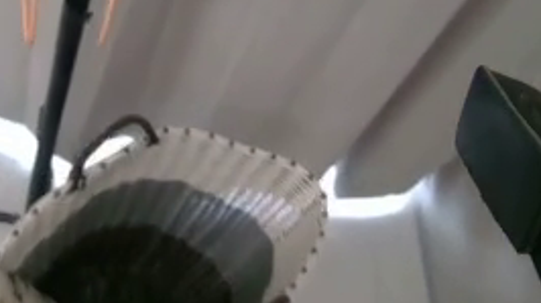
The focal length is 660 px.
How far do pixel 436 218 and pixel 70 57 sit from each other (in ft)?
3.82

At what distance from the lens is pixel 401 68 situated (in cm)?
116.2

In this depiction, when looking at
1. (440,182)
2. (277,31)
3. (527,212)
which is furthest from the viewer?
(440,182)

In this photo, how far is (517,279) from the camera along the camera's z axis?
1.39m

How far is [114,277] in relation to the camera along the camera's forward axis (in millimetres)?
1240

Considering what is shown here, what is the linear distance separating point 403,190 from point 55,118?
1.03m

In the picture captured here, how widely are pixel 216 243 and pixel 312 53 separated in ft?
1.22

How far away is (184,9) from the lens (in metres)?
1.03

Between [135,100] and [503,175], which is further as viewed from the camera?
[135,100]

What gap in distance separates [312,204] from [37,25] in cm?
53.4

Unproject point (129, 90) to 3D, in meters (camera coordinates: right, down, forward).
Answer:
(-0.260, -0.112, 1.172)

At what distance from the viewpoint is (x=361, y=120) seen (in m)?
1.28

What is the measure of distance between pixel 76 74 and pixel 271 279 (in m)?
0.47

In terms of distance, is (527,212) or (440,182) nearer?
(527,212)

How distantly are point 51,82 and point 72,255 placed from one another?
19.48 inches

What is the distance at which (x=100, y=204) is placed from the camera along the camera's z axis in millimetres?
1037

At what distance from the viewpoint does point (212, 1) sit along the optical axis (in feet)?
3.33

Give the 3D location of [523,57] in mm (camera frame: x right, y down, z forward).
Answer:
(439, -168, 1222)

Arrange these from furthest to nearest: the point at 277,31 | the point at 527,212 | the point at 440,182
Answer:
the point at 440,182
the point at 277,31
the point at 527,212

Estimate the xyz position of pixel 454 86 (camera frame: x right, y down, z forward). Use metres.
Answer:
(0.331, -0.123, 1.263)

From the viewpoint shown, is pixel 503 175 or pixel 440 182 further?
pixel 440 182

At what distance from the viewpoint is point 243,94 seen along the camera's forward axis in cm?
117.3

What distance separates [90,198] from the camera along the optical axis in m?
0.97
